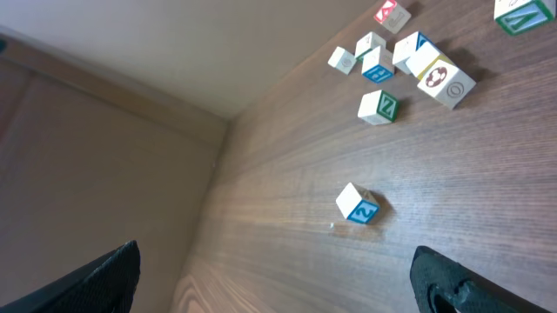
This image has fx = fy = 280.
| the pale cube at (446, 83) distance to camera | 10 inches |
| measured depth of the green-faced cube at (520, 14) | 9 inches |
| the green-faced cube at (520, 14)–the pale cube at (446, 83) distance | 3 inches |
